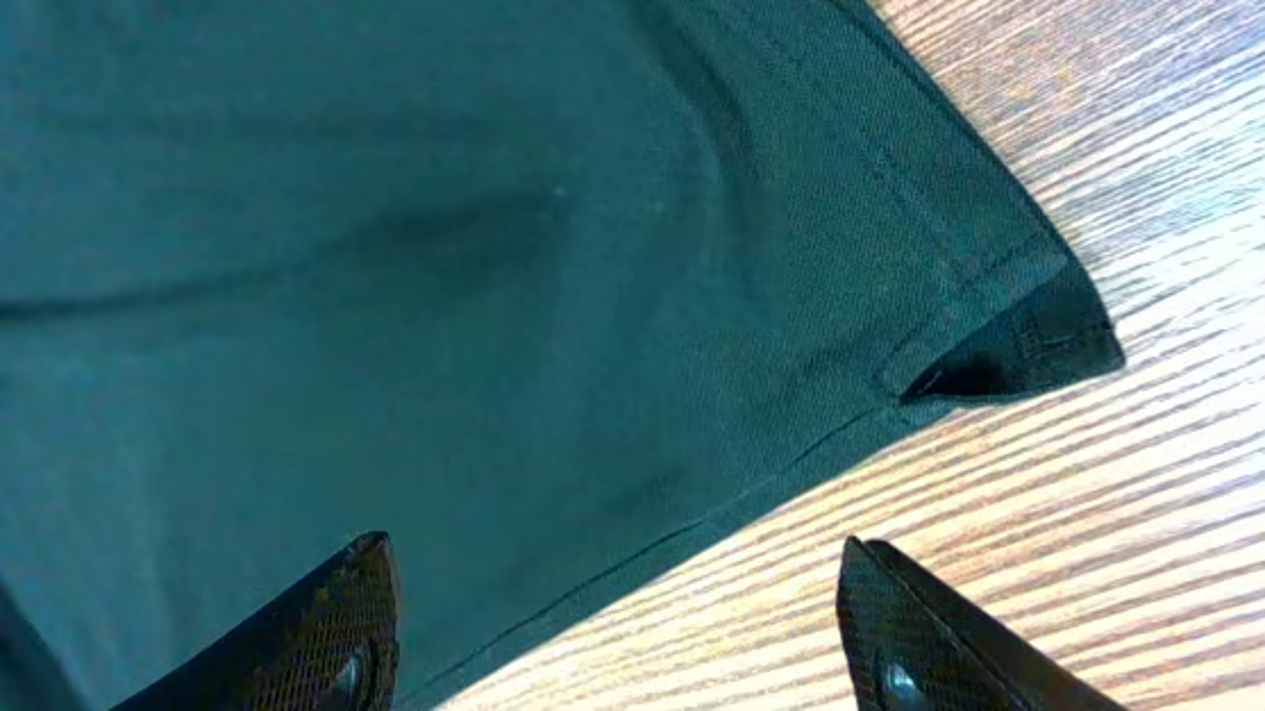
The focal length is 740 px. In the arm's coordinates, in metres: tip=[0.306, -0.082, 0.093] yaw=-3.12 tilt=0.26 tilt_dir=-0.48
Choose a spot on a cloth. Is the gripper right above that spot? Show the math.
Cloth: at (478, 232)
Spot straight below the gripper: (730, 318)
Error right in the image ≈ -0.071 m
Error up in the image ≈ 0.019 m
Image right, in the arm's axes = (cos(yaw), sin(yaw)) = (cos(-3.12), sin(-3.12)) = (-1.000, -0.022)
Image up, in the arm's axes = (-sin(yaw), cos(yaw)) = (0.022, -1.000)
Move = error right × image right + error up × image up = -0.071 × (-1.000, -0.022) + 0.019 × (0.022, -1.000) = (0.071, -0.017) m
Goal = tip + move = (0.306, -0.082) + (0.071, -0.017) = (0.377, -0.099) m
Distance to move = √(0.071² + (-0.017)²) = 0.073 m
Lined up (within 0.02 m)? 0.073 ≥ 0.02, so no
